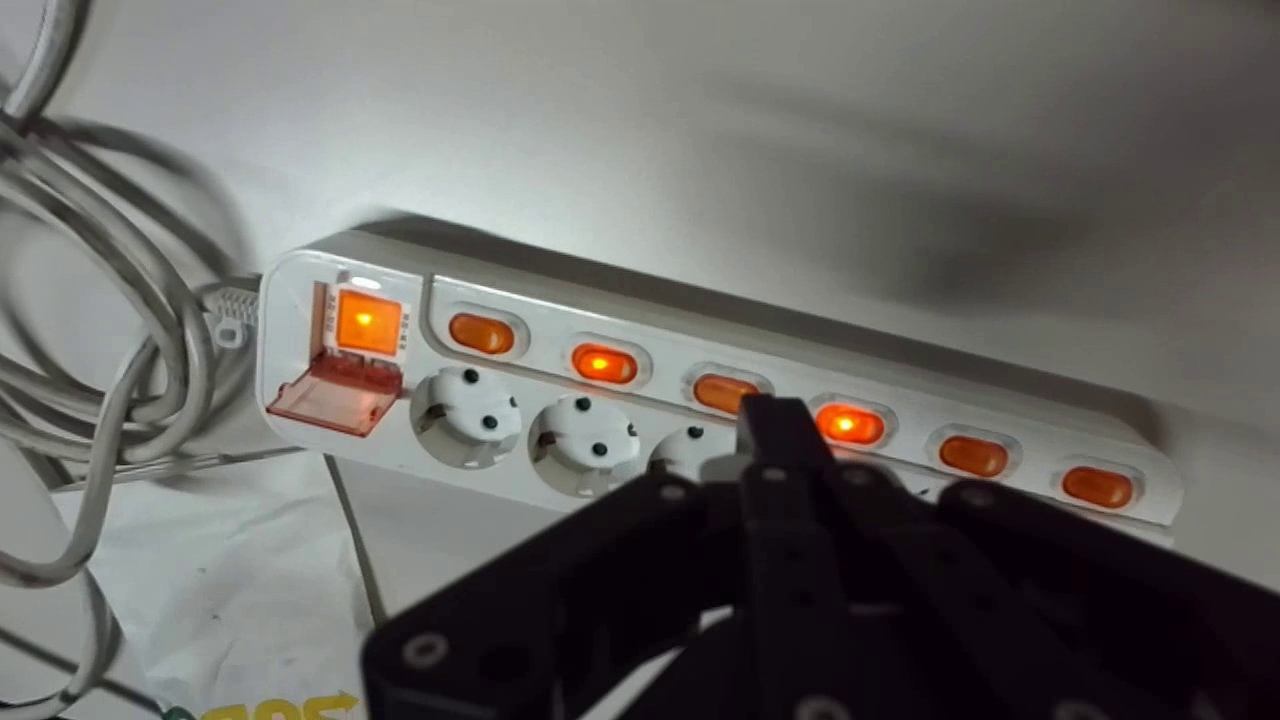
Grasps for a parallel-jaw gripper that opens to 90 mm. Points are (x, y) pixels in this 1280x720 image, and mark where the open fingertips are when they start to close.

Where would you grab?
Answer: [[260, 359], [430, 437]]

